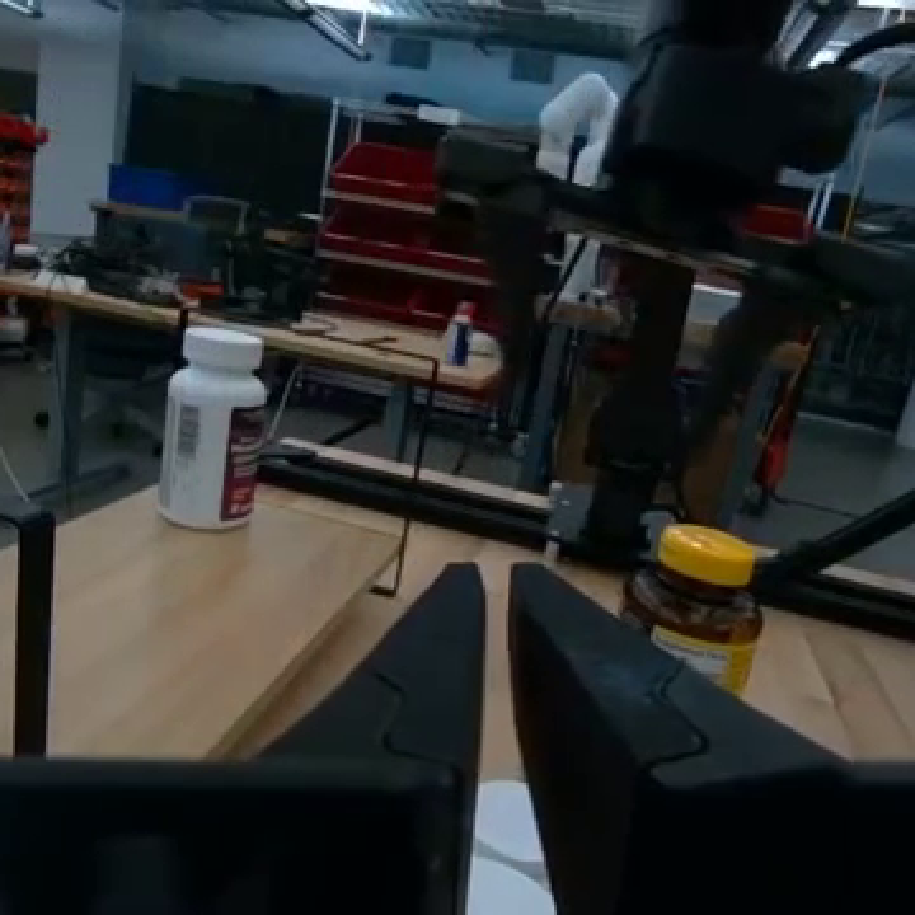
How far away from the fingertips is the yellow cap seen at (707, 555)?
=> About 12.8 inches straight-line.
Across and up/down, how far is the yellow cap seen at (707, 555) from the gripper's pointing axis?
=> Go 4.9 inches to the right and 4.9 inches down.
